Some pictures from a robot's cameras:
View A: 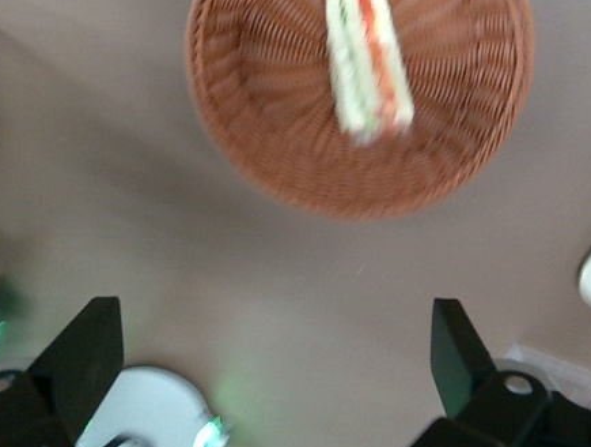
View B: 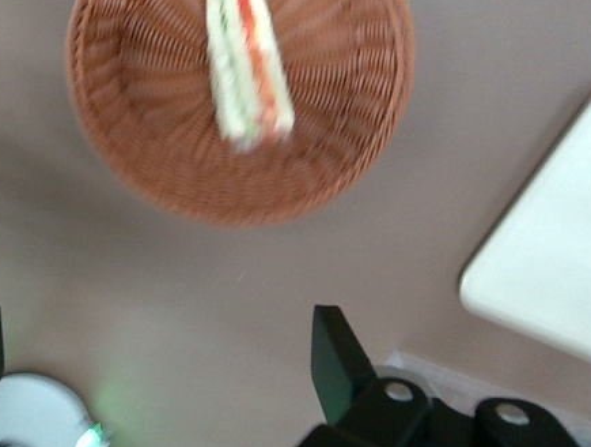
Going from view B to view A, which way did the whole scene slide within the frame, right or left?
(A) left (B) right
B

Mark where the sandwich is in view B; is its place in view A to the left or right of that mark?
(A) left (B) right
B

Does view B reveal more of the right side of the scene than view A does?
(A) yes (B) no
A

